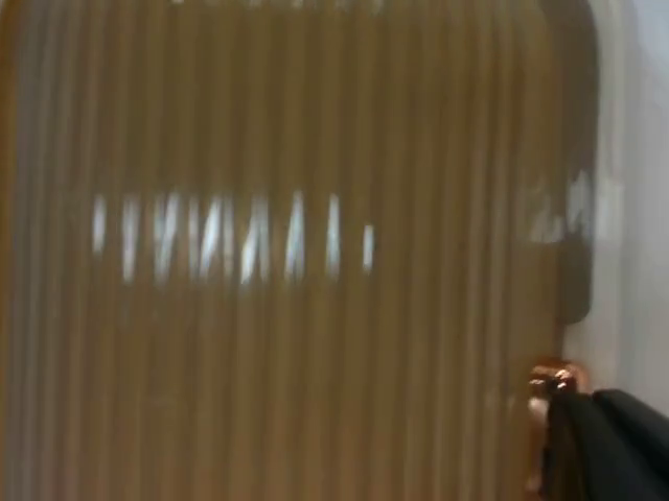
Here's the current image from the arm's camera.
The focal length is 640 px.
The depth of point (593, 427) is 4.9 inches.
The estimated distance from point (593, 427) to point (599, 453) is 0.3 inches.
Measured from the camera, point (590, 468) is 4.5 inches away.
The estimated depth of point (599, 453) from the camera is 4.6 inches.
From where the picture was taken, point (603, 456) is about 4.6 inches away.
